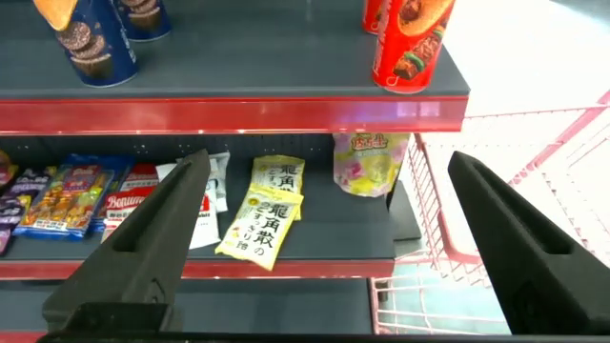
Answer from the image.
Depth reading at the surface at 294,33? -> Roughly 44.3 cm from the viewpoint.
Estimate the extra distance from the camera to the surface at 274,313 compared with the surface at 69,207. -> 24.7 cm farther.
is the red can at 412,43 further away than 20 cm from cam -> yes
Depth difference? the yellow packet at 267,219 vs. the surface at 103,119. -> About 34.3 cm further away.
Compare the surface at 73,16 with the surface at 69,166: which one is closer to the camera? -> The surface at 73,16, it seems.
